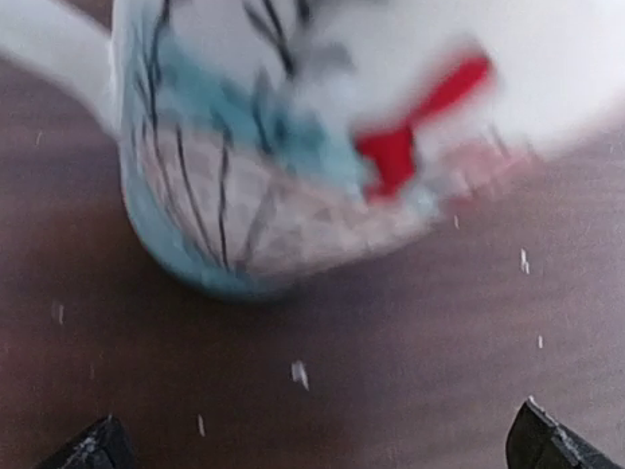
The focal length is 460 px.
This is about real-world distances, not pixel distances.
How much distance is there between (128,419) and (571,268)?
7.77 inches

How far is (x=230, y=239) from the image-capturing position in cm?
8.2

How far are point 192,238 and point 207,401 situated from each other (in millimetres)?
51

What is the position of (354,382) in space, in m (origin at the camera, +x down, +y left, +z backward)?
(0.045, -0.013, -0.134)

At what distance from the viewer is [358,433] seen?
5.05 inches

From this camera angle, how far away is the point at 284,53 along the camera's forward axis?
0.131 ft

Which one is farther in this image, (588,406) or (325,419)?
(588,406)

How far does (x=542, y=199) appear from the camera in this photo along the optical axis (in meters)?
0.205

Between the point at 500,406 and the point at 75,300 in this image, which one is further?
the point at 500,406

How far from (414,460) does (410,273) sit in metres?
0.064

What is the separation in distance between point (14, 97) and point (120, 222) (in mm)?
57

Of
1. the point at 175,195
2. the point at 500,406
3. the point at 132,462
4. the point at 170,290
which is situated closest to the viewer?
the point at 175,195

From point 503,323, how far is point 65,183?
16.1 centimetres

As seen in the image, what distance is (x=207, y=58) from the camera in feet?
0.148

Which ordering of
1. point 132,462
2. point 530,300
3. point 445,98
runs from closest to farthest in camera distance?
point 445,98, point 132,462, point 530,300

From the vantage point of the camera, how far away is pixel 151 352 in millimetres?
114

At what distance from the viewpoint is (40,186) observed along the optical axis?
11.6cm

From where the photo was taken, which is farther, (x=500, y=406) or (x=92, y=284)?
(x=500, y=406)

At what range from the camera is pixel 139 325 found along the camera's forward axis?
115mm

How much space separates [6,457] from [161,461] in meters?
0.042

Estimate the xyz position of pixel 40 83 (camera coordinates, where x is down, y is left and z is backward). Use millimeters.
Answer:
(-48, 89, -126)

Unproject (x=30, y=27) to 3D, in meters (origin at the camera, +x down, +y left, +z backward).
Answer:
(-0.072, 0.102, -0.130)

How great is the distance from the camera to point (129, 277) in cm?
11.9
